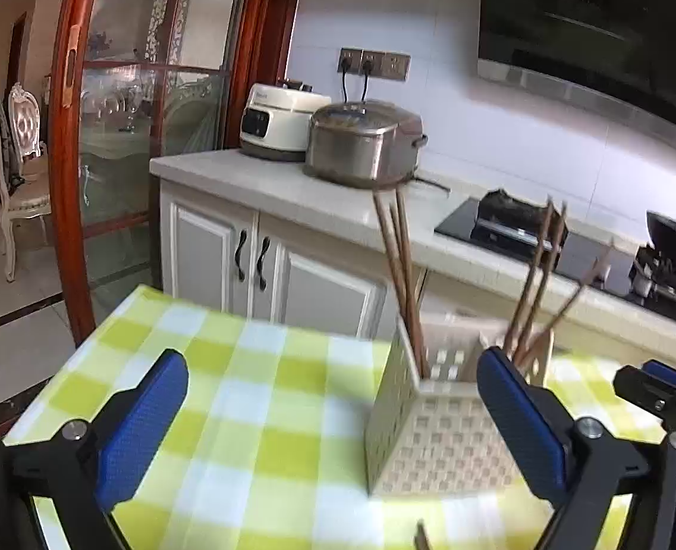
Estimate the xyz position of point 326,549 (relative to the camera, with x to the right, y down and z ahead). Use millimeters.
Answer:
(-8, 214, 227)

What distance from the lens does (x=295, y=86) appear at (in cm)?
101.4

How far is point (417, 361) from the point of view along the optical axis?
26.9 cm

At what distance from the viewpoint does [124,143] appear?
3.073 ft

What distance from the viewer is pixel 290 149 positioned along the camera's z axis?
1.008 metres

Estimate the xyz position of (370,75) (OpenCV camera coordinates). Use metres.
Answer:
(0.113, -0.667, 1.106)

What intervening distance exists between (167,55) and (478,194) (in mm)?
1087

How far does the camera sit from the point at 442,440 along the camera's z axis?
235 mm

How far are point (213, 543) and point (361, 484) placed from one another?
0.454 ft

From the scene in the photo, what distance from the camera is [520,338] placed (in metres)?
0.286

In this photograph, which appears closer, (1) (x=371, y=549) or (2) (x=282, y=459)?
(1) (x=371, y=549)

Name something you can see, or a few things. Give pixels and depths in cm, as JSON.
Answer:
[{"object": "holder", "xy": [430, 432], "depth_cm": 23.0}]

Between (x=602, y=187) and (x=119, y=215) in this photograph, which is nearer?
(x=602, y=187)

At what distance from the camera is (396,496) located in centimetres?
27.4

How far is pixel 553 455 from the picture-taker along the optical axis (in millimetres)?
68

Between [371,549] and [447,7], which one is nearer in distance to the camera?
[371,549]

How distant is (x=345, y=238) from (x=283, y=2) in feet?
3.520

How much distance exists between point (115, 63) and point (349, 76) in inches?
30.66
